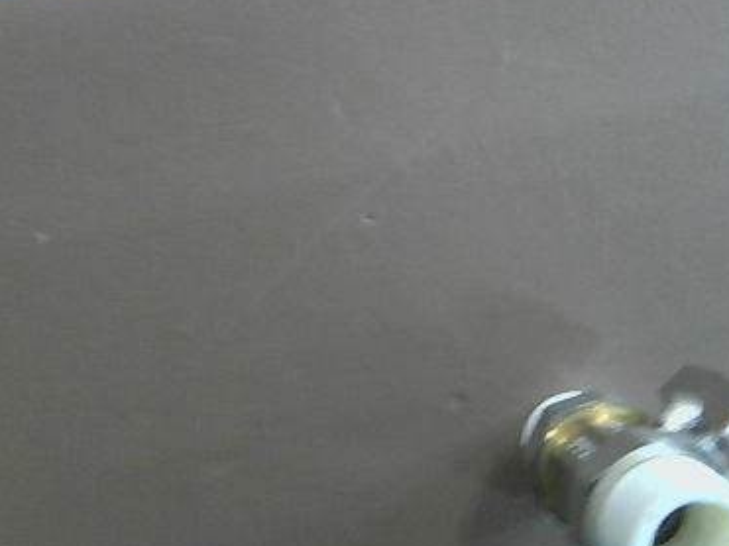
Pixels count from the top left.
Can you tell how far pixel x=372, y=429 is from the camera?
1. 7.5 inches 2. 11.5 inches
2.
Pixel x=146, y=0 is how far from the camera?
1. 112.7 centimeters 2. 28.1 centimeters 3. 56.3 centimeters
2.
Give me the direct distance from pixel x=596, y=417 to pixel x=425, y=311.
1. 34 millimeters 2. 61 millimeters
2.
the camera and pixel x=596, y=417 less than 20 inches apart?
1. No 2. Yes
2.
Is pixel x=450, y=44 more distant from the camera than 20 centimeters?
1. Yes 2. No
1.
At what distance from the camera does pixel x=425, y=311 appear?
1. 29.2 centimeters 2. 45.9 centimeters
1.
